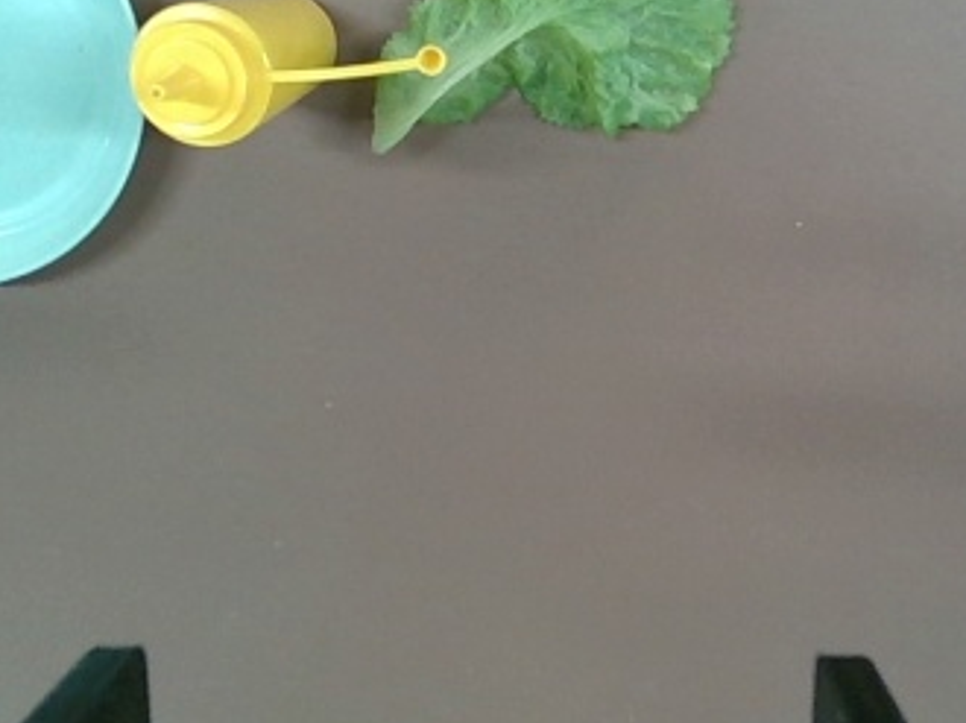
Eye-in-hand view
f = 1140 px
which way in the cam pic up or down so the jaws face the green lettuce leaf Up
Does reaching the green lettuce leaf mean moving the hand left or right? Right
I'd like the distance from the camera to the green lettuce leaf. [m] 0.488 metres
